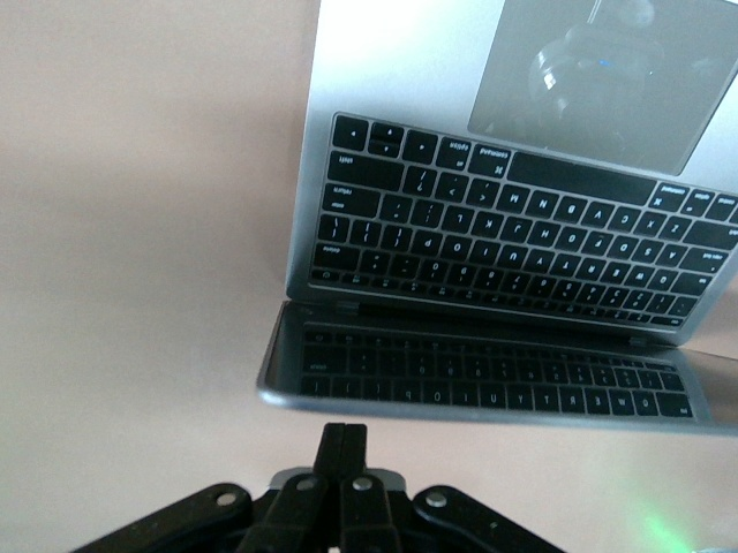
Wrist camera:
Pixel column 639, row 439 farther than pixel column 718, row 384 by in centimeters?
Around 8.8 cm

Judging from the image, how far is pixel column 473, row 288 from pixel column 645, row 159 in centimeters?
Around 12.4 cm

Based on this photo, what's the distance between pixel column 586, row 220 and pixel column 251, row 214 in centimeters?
Around 20.1 cm

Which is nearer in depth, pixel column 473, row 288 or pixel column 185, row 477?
Pixel column 473, row 288

